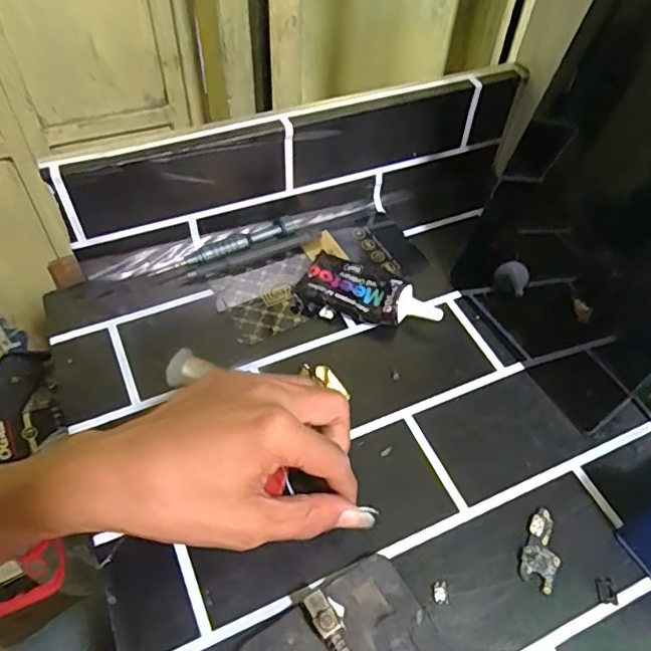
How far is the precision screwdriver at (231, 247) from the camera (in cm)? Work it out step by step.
Edge pixels: (147, 275), (293, 222)
Actual span parallel to the image plane ≈ 11.5 cm
Span in the image = √((293 − 147)² + (275 − 222)²) = 155 px
Focal length ≈ 570 px
Distance from the camera = focal length × actual span / span in the image = 570 × 11.5 / 155 = 42.3 cm
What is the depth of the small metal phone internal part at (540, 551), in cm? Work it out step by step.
Edge pixels: (547, 508), (527, 581)
Actual span parallel to the image plane ≈ 4.1 cm
Span in the image = √((547 − 527)² + (581 − 508)²) = 76 px
Distance from the camera = focal length × actual span / span in the image = 570 × 4.1 / 76 = 30.8 cm
